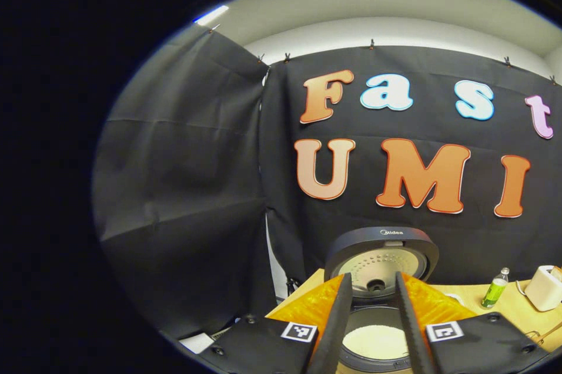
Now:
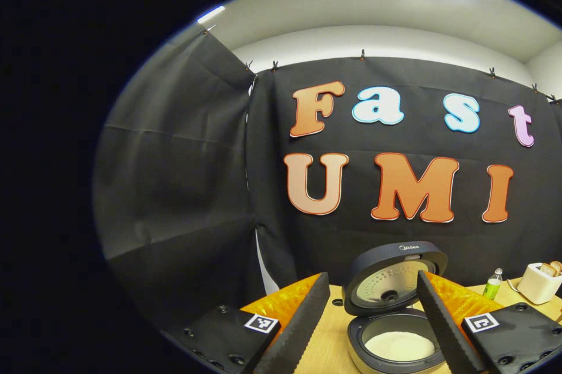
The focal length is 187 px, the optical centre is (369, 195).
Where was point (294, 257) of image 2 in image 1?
[302, 242]
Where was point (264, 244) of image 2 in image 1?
[273, 228]
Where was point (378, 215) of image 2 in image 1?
[383, 202]
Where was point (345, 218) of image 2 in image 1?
[351, 203]
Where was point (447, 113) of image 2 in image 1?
[459, 100]
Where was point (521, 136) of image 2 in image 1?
[539, 127]
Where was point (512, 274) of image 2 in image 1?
[522, 275]
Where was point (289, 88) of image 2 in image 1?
[300, 77]
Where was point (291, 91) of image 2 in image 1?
[302, 80]
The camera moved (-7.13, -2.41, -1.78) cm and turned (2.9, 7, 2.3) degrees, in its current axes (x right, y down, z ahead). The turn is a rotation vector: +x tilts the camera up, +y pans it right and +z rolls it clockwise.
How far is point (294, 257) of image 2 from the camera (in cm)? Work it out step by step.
Match in image 1: (302, 242)
Lens distortion: too large to triangulate
Estimated depth ≈ 97.7 cm
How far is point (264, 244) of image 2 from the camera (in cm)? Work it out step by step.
Match in image 1: (273, 228)
Lens distortion: too large to triangulate
Estimated depth ≈ 91.3 cm
